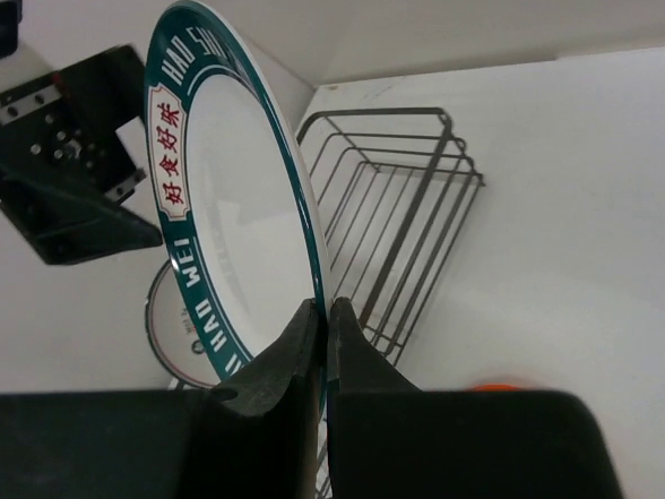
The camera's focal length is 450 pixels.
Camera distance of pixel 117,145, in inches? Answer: about 13.4 in
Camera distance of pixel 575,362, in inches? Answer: about 13.3 in
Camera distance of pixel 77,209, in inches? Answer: about 10.8 in
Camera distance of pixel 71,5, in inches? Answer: about 25.8 in
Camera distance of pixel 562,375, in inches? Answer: about 13.4 in
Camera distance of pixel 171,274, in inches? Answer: about 18.9 in
